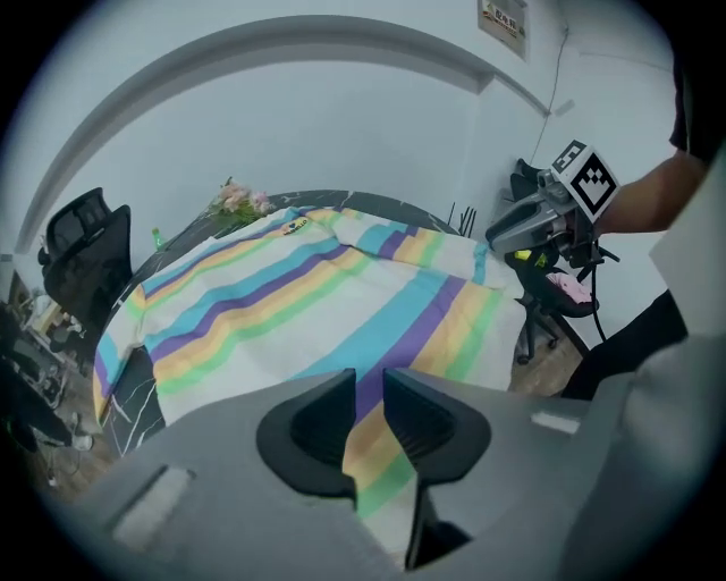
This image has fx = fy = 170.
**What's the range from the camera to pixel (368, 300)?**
192 mm

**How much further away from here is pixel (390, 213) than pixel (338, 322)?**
243 mm

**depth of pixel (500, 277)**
204 mm

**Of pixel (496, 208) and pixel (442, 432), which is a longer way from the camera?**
Pixel (496, 208)

